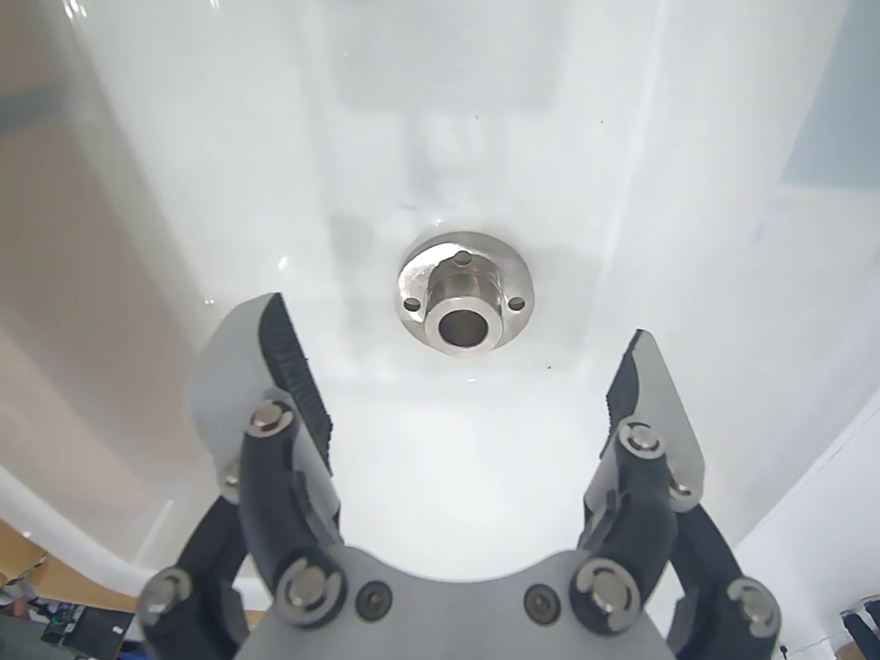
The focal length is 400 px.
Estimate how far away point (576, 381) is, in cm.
19.8
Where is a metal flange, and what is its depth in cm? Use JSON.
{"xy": [464, 291], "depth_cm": 14.0}
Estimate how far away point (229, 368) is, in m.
0.090
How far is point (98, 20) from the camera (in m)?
0.106
